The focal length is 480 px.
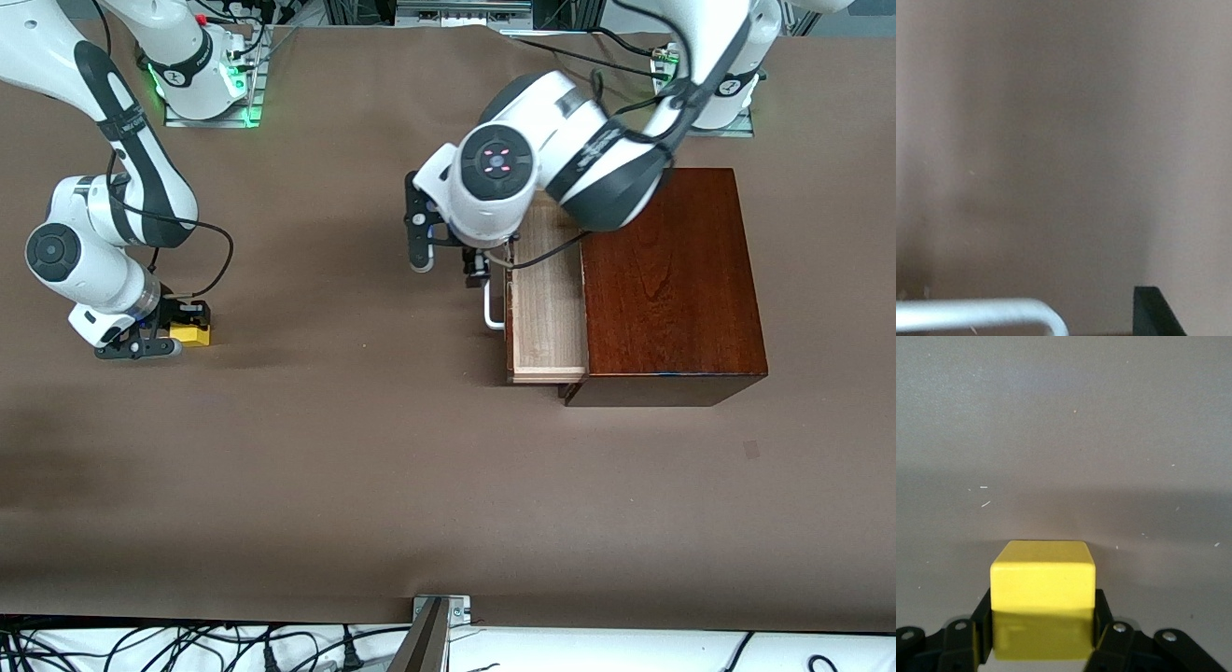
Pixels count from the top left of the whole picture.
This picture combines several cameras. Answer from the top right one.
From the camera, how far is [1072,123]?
393mm

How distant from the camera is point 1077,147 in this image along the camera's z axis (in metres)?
0.398

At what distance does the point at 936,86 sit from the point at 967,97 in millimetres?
25

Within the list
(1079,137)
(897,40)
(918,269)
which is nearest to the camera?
(897,40)

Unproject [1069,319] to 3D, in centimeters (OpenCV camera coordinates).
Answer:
(0.4, 12.8, 41.3)

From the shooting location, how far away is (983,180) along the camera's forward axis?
0.372 meters

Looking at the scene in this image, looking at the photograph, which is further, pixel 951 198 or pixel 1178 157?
pixel 1178 157

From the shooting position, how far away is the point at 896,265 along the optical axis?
35.4 centimetres

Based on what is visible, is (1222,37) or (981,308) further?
(1222,37)

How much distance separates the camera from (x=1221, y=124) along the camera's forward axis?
0.444m

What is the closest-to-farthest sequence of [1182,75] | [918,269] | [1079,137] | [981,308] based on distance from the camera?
[981,308]
[918,269]
[1079,137]
[1182,75]

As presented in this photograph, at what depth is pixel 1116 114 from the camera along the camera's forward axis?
0.406 metres

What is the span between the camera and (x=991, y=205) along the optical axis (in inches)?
14.83

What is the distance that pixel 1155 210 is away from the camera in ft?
1.414

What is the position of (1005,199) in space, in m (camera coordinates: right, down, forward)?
(-0.047, 0.025, 0.380)

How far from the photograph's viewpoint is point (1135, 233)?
1.400 feet

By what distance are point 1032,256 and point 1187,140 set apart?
17.0 centimetres

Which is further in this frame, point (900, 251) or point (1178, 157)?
point (1178, 157)

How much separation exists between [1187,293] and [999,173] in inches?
8.28

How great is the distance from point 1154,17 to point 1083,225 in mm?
185

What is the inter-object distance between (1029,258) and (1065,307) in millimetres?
56

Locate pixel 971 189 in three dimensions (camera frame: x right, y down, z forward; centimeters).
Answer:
(-7.3, 1.7, 36.9)

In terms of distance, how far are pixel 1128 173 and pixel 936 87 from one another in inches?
7.00
